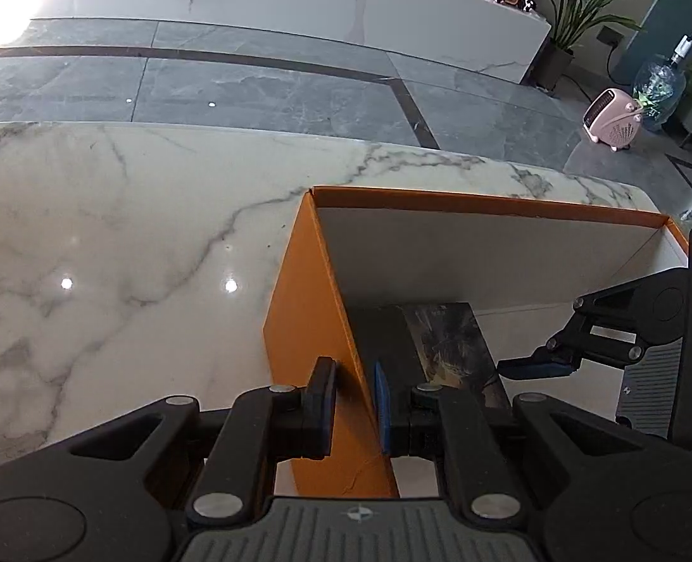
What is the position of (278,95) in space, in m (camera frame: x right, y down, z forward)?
(-0.182, -0.489, 1.176)

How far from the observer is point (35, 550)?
4.5cm

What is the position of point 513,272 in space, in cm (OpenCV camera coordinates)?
(11.1, -0.5, 29.9)

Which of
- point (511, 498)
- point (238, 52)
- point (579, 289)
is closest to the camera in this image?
point (511, 498)

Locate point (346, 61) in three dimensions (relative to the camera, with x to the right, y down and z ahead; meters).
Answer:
(-0.001, -0.702, 1.403)

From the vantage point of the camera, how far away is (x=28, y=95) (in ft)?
2.99

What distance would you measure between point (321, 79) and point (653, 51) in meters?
1.96

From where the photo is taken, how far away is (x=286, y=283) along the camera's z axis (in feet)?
0.72

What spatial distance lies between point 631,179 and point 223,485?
6.503 feet

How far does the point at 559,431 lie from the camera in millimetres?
79

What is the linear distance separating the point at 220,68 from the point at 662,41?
2.28 metres

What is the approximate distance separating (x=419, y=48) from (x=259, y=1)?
1.985 feet

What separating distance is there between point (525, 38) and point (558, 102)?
1.196 ft

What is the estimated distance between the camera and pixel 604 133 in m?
1.66

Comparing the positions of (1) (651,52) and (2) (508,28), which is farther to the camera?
(1) (651,52)

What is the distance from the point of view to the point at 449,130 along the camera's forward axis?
1.33 meters

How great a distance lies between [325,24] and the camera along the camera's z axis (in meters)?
1.41

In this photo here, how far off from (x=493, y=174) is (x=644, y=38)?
7.527ft

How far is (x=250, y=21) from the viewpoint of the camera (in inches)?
52.86

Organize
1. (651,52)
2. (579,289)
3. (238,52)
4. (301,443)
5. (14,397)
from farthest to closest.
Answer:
(651,52) > (238,52) > (579,289) > (14,397) > (301,443)

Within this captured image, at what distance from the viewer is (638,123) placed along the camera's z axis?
62.79 inches

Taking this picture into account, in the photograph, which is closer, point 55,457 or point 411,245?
point 55,457

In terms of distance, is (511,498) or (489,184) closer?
(511,498)
